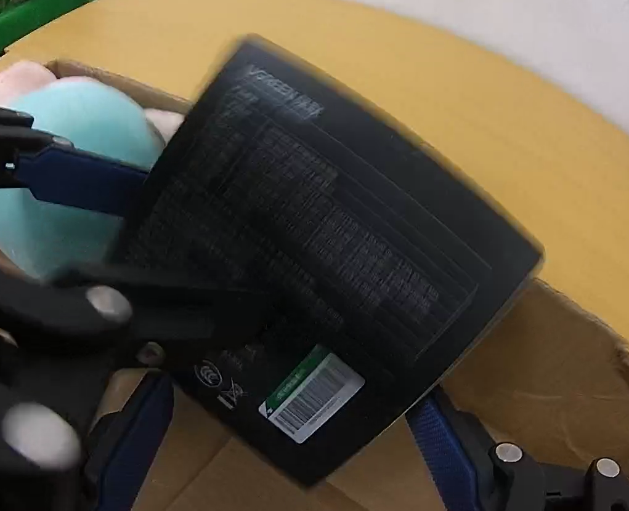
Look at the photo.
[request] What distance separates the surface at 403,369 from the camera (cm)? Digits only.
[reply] 9.3
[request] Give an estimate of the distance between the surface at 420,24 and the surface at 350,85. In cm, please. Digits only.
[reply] 26.2
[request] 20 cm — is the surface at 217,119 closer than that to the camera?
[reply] yep
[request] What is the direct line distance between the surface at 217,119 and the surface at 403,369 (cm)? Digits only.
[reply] 8.3
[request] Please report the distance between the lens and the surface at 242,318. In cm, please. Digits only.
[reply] 9.2
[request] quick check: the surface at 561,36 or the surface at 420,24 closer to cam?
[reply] surface at 561,36
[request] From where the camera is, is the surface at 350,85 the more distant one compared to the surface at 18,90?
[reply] yep
